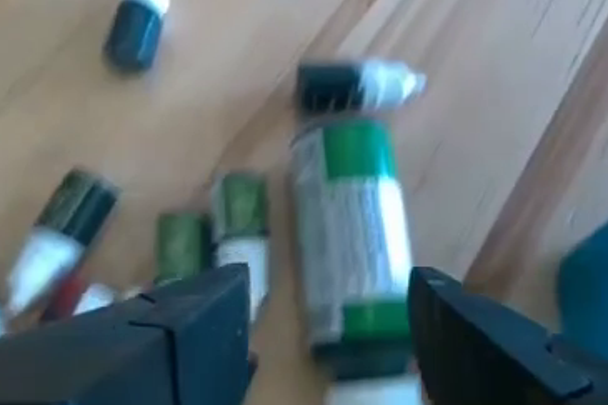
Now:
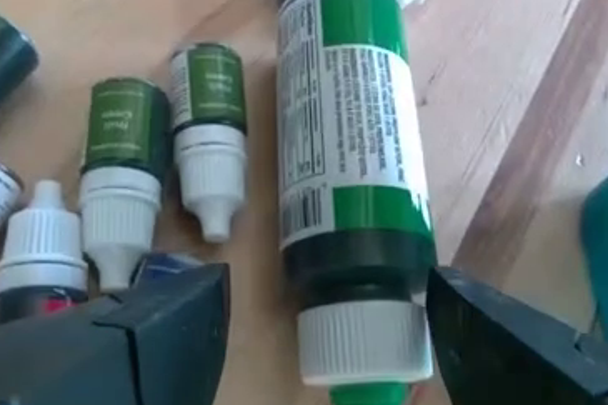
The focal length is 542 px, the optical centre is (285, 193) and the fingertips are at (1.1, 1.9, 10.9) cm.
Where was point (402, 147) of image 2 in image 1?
[390, 259]
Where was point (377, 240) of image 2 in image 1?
[376, 337]
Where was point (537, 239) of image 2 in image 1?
[522, 291]
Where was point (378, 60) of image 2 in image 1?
[371, 188]
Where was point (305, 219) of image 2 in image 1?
[322, 323]
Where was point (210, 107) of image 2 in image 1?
[240, 224]
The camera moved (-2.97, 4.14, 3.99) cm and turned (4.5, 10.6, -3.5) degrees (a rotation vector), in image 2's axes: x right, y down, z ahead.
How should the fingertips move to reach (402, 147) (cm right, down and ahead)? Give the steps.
Match in image 1: (390, 259)
Lens distortion: small
With the camera's turn undone = (390, 259) rotated by (-4.5, -10.6, 3.5) degrees = (284, 304)
Parallax in y = 304 - 147 = 157 px
Pixels from centre = 304 - 193 = 111 px
Depth = (focal length * move down - pixels from centre * move ahead) / parallax = (542 * 4.14 - 111 * 3.99) / 157 = (2243.88 - 442.89) / 157 = 1800.99 / 157 = 11.5 cm
Right of the camera = (x - centre x) * depth / focal length = (402 - 285) * 11.5 / 542 = 2.5 cm
Down from the camera = (y - centre y) * depth / focal length = (147 - 193) * 11.5 / 542 = -1.0 cm
Offset = (right, down, depth) - fingertips = (2.5, -1.0, 11.5) - (1.1, 1.9, 10.9) = (1.4, -2.9, 0.6) cm
Would closing now pinch that exact spot? no
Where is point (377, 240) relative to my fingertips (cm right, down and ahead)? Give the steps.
Match in image 1: (376, 337)
Lens distortion: small
With the camera's turn undone = (376, 337) rotated by (-4.5, -10.6, 3.5) degrees = (266, 384)
Parallax in y = 384 - 240 = 144 px
Pixels from centre = 384 - 193 = 191 px
Depth = (focal length * move down - pixels from centre * move ahead) / parallax = (542 * 4.14 - 191 * 3.99) / 144 = (2243.88 - 762.09) / 144 = 1481.79 / 144 = 10.3 cm
Right of the camera = (x - centre x) * depth / focal length = (377 - 285) * 10.3 / 542 = 1.7 cm
Down from the camera = (y - centre y) * depth / focal length = (240 - 193) * 10.3 / 542 = 0.9 cm
Offset = (right, down, depth) - fingertips = (1.7, 0.9, 10.3) - (1.1, 1.9, 10.9) = (0.6, -1.0, -0.6) cm
Would closing now pinch that exact spot? maybe
